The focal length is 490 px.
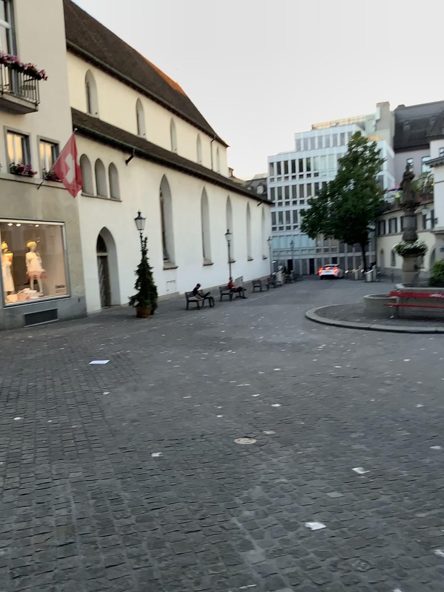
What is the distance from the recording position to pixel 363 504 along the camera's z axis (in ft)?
9.81

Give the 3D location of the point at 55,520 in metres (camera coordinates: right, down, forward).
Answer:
(-0.96, 1.34, 2.86)

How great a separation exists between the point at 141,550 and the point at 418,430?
9.60ft

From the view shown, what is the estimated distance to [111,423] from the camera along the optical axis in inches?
188

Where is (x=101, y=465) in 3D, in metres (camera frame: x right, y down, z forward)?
(-0.90, 1.33, 3.72)

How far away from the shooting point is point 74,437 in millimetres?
4410

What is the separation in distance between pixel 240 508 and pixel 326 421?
2.02 metres

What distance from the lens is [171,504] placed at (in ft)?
9.93

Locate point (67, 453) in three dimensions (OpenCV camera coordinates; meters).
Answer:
(-1.26, 1.34, 4.01)

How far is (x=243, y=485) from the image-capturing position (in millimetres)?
3275

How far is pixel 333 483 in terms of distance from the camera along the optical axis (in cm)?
331

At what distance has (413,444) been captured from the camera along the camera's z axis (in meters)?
4.10

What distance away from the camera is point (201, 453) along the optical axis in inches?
154

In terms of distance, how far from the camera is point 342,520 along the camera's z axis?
2787mm
